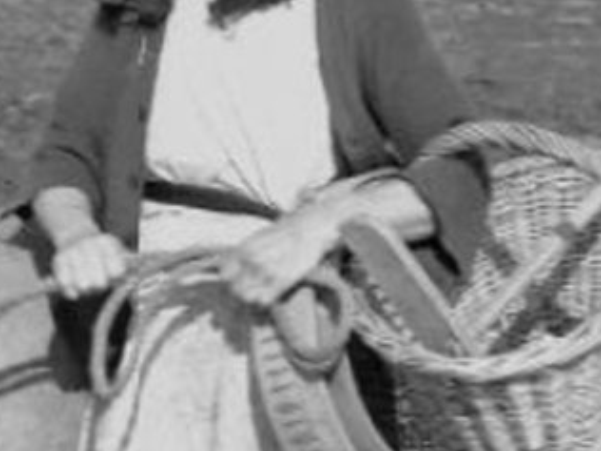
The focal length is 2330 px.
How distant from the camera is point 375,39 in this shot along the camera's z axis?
4.24 meters

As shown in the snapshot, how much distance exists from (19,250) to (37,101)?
7969 millimetres

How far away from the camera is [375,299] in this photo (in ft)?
14.1

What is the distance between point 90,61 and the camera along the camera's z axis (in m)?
4.45

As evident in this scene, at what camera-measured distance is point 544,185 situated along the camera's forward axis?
15.8ft

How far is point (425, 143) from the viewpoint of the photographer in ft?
13.9

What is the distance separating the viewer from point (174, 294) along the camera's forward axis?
4380mm

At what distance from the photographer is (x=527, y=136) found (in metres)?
4.34

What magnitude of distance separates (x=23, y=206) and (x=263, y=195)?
531 millimetres

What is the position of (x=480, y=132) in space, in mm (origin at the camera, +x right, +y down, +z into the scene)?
(322, -167, 4179)

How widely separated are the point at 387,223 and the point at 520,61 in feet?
33.5

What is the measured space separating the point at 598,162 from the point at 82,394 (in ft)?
3.89

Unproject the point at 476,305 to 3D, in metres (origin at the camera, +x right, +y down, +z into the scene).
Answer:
(0.35, 0.16, 4.68)

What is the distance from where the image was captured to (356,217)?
4.06 metres

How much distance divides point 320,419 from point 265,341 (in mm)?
174

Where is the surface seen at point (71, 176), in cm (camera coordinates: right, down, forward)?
(-44, -9, 446)

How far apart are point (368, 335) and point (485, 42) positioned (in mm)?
10988

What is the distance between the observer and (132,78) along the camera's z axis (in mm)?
4391
